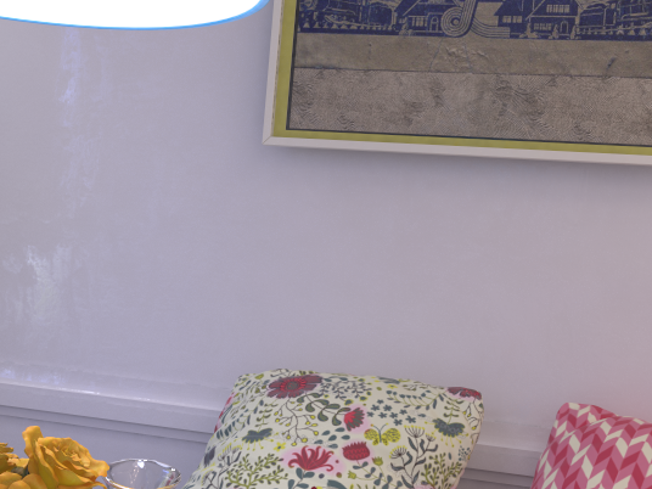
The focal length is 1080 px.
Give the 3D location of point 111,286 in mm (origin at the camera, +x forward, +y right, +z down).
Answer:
(2635, -523, 103)

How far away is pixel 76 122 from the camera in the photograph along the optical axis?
8.81 ft

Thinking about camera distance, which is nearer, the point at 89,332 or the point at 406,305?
the point at 406,305

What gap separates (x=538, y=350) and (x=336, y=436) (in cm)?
52

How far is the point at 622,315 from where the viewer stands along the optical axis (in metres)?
2.27

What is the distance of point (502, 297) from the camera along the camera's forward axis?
7.71ft

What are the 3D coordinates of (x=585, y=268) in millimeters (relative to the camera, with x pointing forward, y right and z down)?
(2298, 555, 51)

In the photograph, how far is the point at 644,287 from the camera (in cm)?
226

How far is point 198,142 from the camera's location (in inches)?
102

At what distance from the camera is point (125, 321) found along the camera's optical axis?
262 centimetres

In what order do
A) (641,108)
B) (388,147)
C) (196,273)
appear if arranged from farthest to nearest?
(196,273)
(388,147)
(641,108)

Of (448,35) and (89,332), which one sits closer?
(448,35)

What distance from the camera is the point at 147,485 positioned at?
3.87 feet

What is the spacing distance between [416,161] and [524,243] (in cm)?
31

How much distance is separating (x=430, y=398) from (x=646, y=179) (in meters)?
0.65

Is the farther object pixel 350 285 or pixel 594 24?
pixel 350 285

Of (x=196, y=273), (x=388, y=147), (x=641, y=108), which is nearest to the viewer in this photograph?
(x=641, y=108)

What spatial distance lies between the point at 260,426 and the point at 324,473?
0.64 feet

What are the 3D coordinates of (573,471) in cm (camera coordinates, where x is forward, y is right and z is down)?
(200, 47, 43)

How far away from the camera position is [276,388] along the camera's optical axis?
7.40 ft

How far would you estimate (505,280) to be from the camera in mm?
2349

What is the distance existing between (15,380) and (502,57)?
142 cm

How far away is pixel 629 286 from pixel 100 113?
1.32 meters
